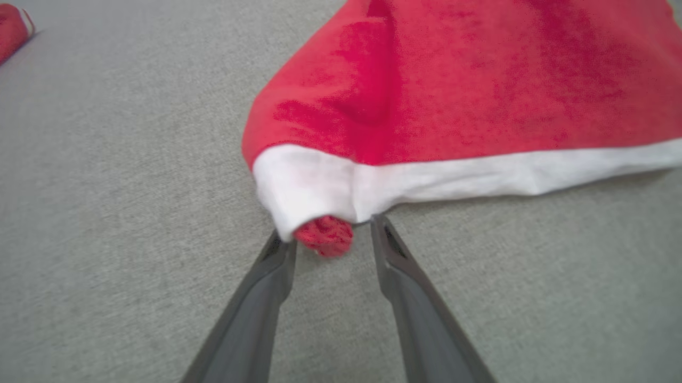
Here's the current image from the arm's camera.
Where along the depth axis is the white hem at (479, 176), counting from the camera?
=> Approximately 11.4 centimetres
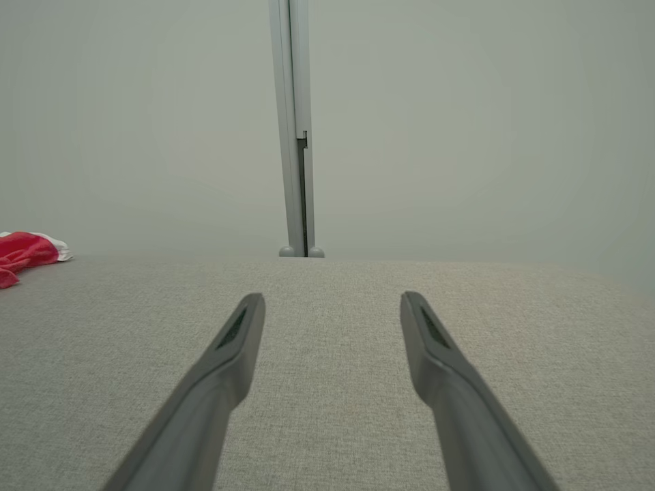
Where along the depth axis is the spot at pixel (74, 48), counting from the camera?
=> Approximately 70.6 centimetres
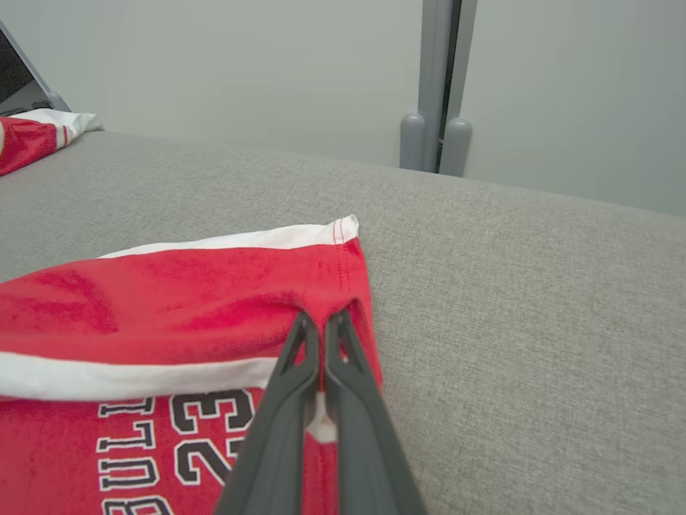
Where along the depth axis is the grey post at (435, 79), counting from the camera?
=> Approximately 55.6 centimetres
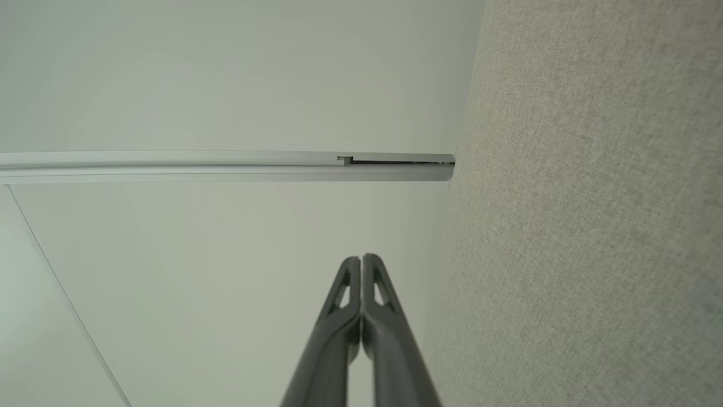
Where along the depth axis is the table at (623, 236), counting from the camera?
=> Approximately 16.0 centimetres
